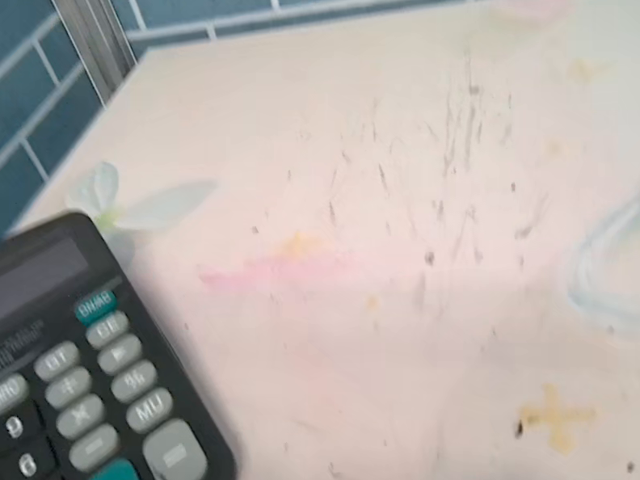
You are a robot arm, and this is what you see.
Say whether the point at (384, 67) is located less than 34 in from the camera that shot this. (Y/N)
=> Y
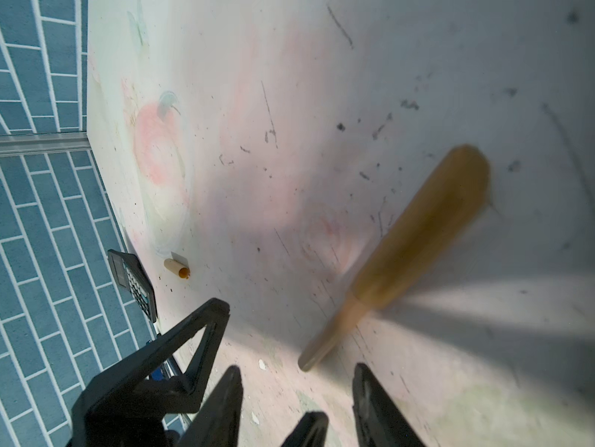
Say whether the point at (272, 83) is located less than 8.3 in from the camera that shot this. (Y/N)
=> Y
